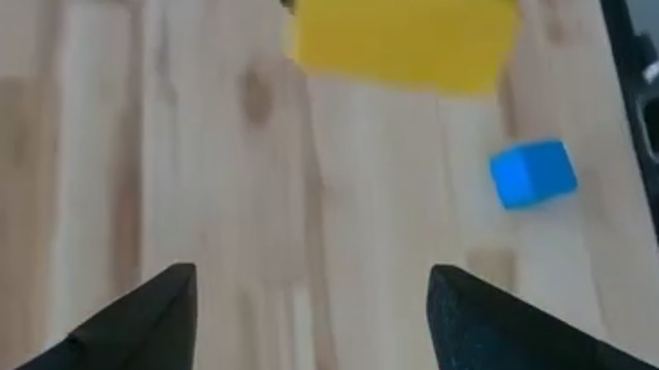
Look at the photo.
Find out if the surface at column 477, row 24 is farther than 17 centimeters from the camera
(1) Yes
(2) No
2
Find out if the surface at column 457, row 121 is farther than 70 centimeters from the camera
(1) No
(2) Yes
1
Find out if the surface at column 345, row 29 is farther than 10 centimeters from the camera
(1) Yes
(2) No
2
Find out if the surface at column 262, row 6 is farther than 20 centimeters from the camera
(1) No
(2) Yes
2
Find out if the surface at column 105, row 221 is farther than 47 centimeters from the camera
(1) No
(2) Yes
1
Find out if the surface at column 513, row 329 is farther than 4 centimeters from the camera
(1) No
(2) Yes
2
